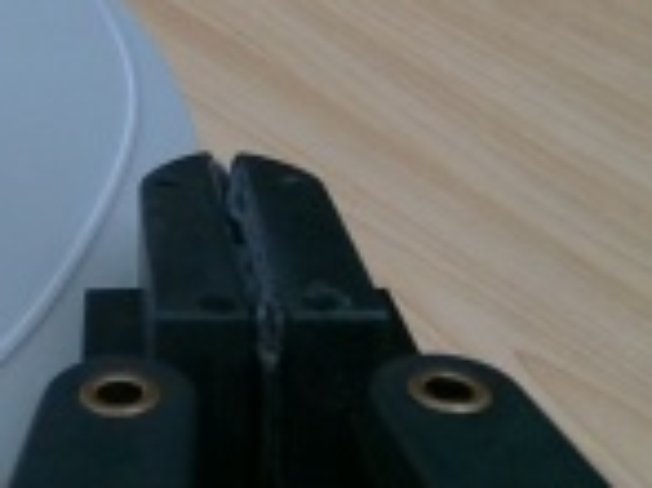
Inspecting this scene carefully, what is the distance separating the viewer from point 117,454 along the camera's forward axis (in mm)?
62

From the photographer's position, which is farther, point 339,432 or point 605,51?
point 605,51

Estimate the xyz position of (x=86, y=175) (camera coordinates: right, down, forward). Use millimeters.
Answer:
(-28, -8, 108)

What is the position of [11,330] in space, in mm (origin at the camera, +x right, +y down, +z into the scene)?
(-30, 8, 89)

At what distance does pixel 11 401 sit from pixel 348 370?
3.2 cm

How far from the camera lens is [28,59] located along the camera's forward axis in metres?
0.10

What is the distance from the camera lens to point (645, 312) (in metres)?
0.27

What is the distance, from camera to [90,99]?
115 mm

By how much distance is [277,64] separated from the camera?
31.5cm

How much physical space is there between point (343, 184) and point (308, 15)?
0.264 feet

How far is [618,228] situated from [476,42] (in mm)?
86

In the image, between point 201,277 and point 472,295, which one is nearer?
point 201,277

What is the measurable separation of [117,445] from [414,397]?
2.1 centimetres

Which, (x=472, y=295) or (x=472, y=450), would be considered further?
(x=472, y=295)

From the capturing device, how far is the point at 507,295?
26.8 centimetres

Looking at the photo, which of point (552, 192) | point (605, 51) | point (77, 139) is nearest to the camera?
point (77, 139)

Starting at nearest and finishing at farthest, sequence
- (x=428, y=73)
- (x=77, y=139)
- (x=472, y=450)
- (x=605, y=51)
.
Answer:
1. (x=472, y=450)
2. (x=77, y=139)
3. (x=428, y=73)
4. (x=605, y=51)

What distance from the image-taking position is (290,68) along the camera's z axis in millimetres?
315

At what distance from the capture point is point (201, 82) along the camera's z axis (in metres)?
0.30

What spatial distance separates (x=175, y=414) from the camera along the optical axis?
0.07 metres

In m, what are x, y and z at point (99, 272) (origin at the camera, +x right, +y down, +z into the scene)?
(-0.024, 0.003, 0.102)
